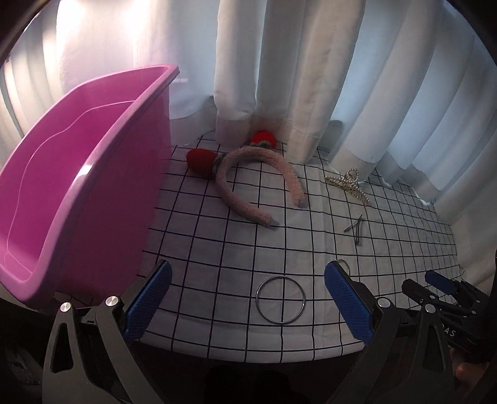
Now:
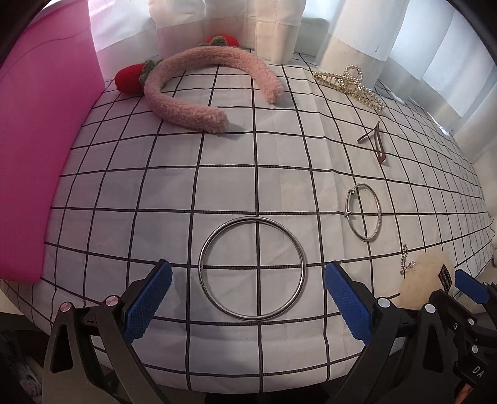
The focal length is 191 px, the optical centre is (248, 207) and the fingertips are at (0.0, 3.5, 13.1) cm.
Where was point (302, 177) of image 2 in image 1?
[308, 256]
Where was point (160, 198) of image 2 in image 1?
[234, 262]
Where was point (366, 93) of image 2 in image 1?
[357, 192]
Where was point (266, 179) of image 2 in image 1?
[290, 256]
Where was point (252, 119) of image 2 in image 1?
[284, 217]
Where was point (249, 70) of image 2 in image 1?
[284, 174]
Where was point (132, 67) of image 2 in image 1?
[203, 154]
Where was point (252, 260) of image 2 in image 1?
[281, 296]
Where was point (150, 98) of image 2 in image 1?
[224, 193]
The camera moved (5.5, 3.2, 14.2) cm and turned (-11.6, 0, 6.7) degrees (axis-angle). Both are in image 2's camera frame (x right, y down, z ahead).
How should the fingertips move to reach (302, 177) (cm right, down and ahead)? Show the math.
Match in image 1: (308, 256)
Lens distortion: too large to triangulate
Depth ≈ 15.3 cm
Right of the camera ≈ 4.5 cm
Down from the camera ≈ -2.5 cm
Offset = (right, down, depth) − fingertips = (4.5, -2.5, 15.3) − (0.0, 3.5, 13.1) = (4.5, -6.0, 2.2) cm
Would closing now pinch that exact spot? no
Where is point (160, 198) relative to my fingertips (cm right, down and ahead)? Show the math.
Match in image 1: (234, 262)
Lens distortion: too large to triangulate
Depth ≈ 13.7 cm
Right of the camera ≈ -6.8 cm
Down from the camera ≈ -0.7 cm
Offset = (right, down, depth) − fingertips = (-6.8, -0.7, 13.7) − (0.0, 3.5, 13.1) = (-6.8, -4.2, 0.6) cm
Would closing now pinch that exact spot? no
